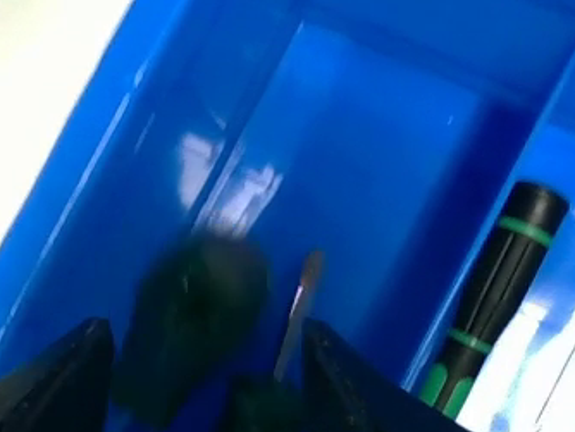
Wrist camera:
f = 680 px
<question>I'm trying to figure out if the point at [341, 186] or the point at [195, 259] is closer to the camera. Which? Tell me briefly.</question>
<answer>Should be the point at [195, 259].</answer>
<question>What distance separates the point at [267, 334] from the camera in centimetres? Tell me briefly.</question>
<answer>21.0 cm from the camera.</answer>
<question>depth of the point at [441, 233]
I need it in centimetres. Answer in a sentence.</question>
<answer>I'd estimate 21.0 cm.</answer>
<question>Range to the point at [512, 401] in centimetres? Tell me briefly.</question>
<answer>Roughly 19.9 cm.</answer>
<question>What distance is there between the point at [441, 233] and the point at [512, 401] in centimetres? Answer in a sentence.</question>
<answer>I'd say 5.4 cm.</answer>
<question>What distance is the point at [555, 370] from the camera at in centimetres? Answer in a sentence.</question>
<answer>It's 19.9 cm away.</answer>
